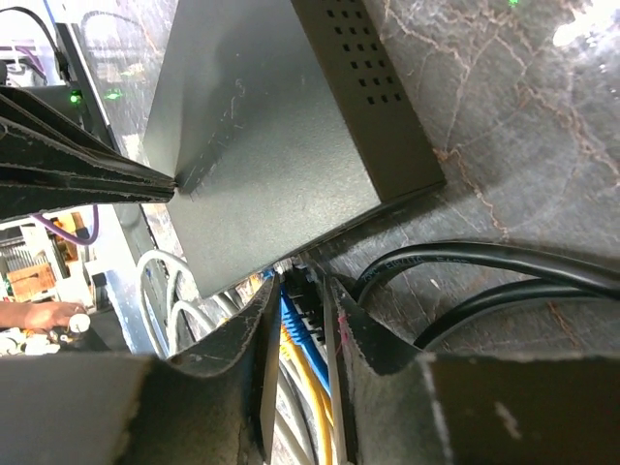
Tell me the distance from the viewpoint to the blue plug at 294,312. A rough figure will do.
15 cm
Say the depth of the surface at 610,272. A rough figure will do.
7 cm
I'd like to know which is nearer the camera: the surface at 407,124 or the surface at 376,450.
the surface at 376,450
Identify whichever of the surface at 510,317 and the surface at 193,330 lies farther from the camera.
the surface at 193,330
how far away is the surface at 357,194 from the camera in this shot
A rough figure will do.
9 cm
How much is the distance from the blue plug at 294,312 to the surface at 610,272? A rough figure will do.
11 cm
